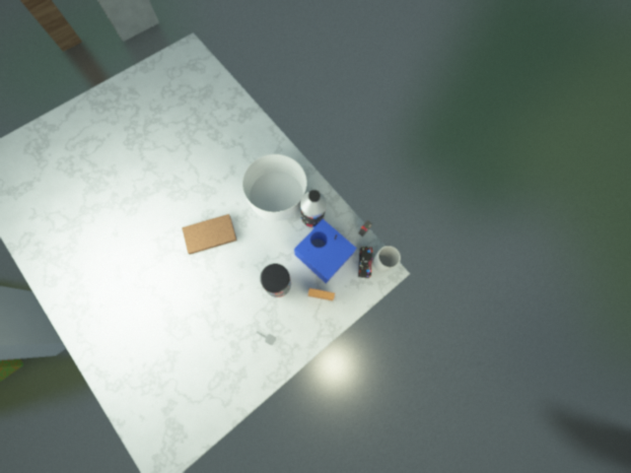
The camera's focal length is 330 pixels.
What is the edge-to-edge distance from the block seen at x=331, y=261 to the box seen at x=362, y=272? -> 1.8 centimeters.
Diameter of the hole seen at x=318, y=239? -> 4.6 centimeters.
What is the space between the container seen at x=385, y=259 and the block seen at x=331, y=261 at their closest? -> 5.7 centimeters.
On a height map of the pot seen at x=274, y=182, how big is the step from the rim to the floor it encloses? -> 8.5 centimeters.
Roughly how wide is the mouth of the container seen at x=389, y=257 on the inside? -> 5.5 centimeters.
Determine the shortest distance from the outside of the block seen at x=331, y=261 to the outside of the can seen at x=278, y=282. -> 5.4 centimeters.
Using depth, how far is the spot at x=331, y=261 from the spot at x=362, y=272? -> 9.5 centimeters.
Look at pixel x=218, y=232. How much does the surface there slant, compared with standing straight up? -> 90°.
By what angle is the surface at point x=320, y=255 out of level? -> 0°.
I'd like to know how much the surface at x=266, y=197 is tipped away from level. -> 0°.
